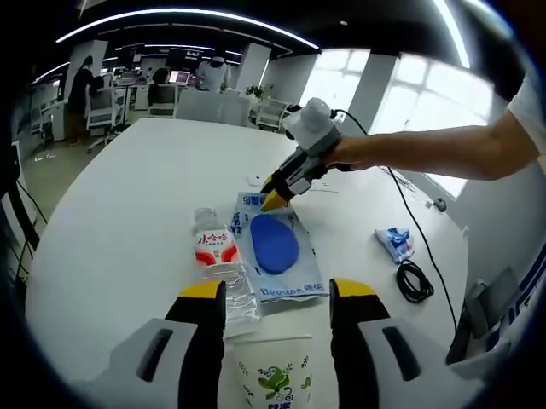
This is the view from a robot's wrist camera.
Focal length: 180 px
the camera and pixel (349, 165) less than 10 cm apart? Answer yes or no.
no
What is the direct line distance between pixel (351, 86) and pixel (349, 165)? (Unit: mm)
3594 mm
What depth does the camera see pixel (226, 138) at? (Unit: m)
0.649 m
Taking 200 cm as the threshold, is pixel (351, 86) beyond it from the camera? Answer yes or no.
yes
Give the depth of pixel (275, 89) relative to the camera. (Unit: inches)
203.9 in
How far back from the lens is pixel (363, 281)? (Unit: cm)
26.6 cm
